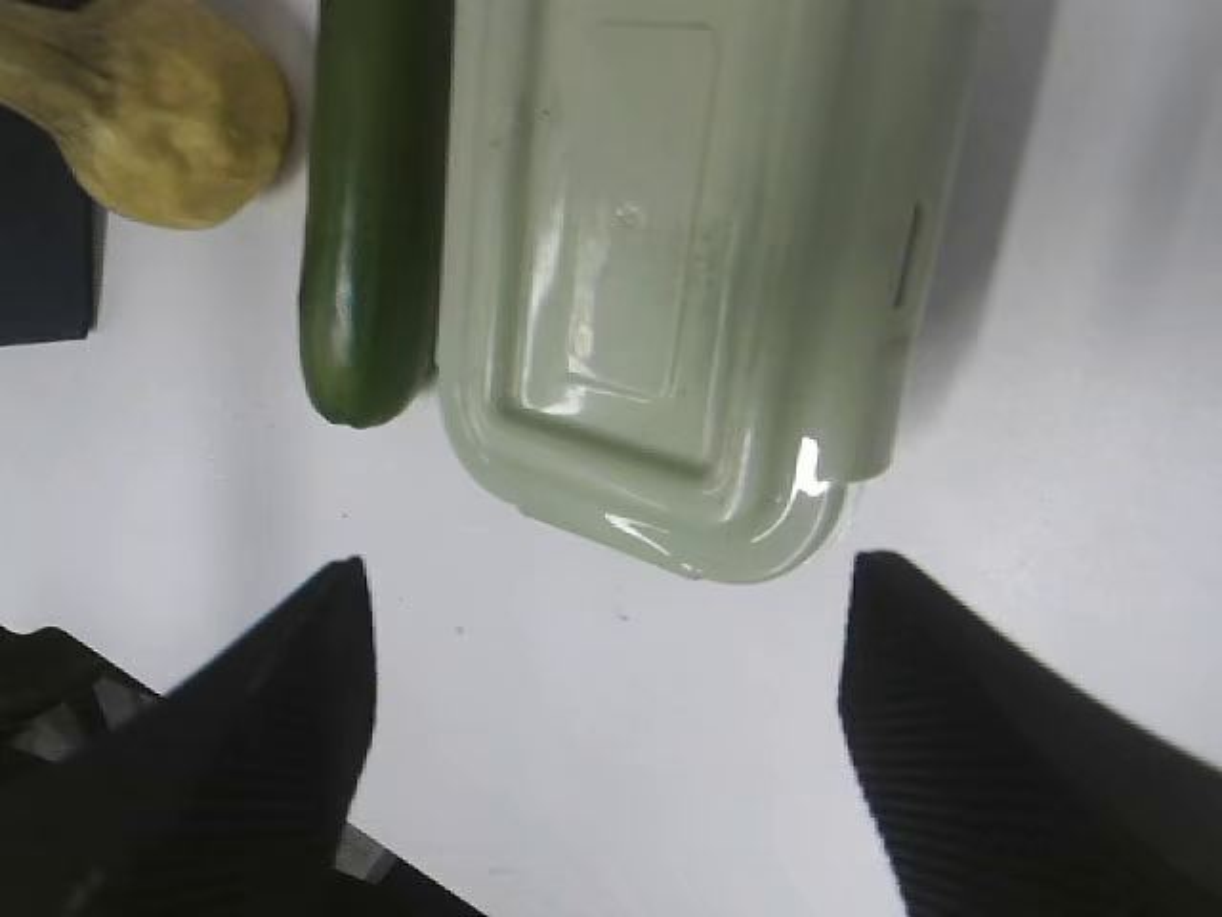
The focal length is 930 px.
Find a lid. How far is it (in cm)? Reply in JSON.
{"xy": [697, 186], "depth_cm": 17.3}
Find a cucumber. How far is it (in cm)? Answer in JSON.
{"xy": [375, 224], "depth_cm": 25.2}
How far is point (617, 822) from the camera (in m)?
0.295
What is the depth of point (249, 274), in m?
0.339
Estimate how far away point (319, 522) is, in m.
0.346
